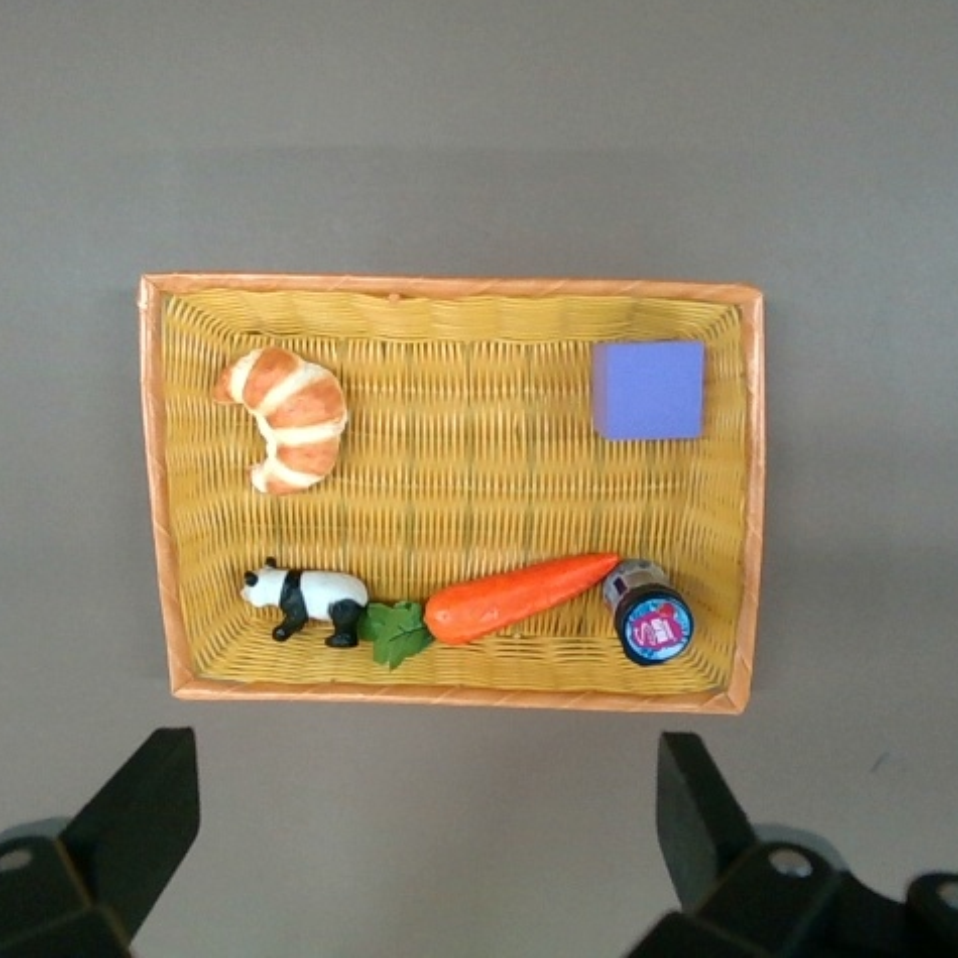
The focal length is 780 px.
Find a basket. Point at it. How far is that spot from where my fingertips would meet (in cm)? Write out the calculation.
Where the fingertips would meet: at (427, 778), depth ~ 16.4 cm
Basket: at (476, 468), depth ~ 56.7 cm
Ahead = object depth - fingertip depth = 56.7 - 16.4 = 40.3 cm
Right of the fingertips ~ 1.1 cm
Down from the fingertips ~ -7.2 cm
Distance = sqrt(ahead**2 + right**2 + down**2) = sqrt(40.3**2 + 1.1**2 + (-7.2)**2) = 41.0 cm
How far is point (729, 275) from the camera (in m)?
0.549
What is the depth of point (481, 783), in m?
0.611
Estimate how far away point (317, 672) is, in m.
0.546
